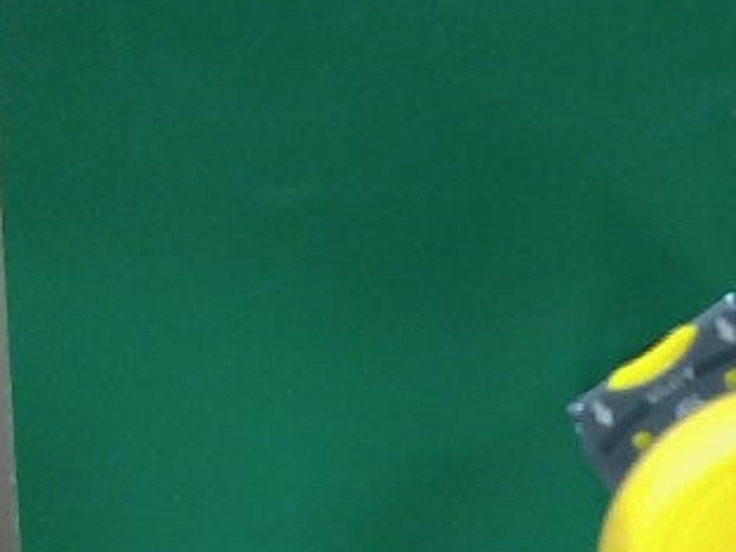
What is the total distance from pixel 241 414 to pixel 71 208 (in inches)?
1.52

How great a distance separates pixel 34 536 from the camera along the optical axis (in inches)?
6.78

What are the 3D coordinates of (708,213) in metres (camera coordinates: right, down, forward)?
(0.052, -0.010, 0.162)

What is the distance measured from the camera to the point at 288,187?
167 mm

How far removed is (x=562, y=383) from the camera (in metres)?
0.165

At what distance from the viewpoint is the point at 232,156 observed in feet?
0.550

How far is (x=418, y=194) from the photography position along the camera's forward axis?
166 millimetres

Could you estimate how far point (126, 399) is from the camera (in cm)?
17.0

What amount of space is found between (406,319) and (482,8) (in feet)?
0.155

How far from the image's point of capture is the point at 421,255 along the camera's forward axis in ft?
0.545

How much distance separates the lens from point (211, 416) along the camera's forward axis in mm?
170

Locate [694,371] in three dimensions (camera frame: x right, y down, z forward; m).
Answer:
(0.049, 0.014, 0.160)

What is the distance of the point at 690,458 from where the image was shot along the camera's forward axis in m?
0.140

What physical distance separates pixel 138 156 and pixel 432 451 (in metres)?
0.062

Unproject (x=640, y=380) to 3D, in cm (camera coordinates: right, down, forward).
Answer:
(4.1, 1.6, 16.2)

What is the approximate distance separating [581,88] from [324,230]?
0.044 meters
